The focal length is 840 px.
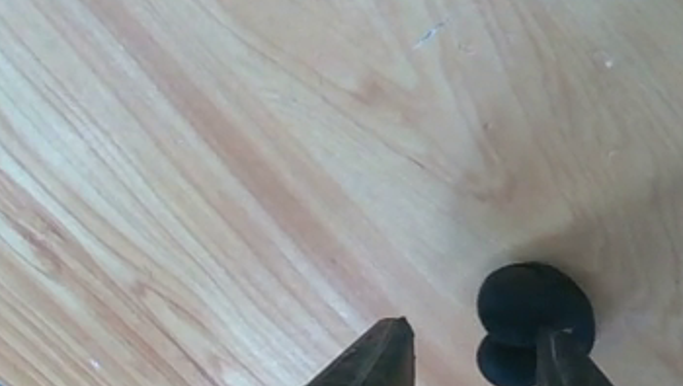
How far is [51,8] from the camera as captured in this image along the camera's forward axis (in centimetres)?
18.1

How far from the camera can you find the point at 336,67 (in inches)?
6.13

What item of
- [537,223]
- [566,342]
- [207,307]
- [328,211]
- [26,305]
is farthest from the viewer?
[26,305]

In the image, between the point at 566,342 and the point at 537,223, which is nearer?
the point at 566,342

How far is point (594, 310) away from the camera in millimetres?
153

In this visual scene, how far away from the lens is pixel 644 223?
0.140m

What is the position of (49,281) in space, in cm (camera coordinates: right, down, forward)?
(-7.0, 2.2, 22.2)

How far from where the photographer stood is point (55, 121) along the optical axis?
0.640 feet

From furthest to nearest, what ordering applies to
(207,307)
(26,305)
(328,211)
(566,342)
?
1. (26,305)
2. (207,307)
3. (328,211)
4. (566,342)

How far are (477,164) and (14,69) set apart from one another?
0.103 m

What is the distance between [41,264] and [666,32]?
0.161 metres

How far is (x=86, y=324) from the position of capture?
0.224 meters

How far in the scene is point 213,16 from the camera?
163 millimetres

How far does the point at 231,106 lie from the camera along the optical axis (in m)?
0.171

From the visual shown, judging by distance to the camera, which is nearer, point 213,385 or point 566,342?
point 566,342

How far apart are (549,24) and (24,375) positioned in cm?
18.2

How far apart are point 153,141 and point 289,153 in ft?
0.106

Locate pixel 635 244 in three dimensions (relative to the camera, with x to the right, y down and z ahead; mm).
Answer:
(52, 9, 143)

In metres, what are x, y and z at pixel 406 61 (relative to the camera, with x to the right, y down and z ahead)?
(0.012, -0.023, 0.148)

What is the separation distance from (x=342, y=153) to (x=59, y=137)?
0.225ft

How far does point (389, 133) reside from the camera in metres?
0.157

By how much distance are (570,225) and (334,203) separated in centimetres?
4.8

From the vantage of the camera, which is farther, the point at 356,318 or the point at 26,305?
the point at 26,305
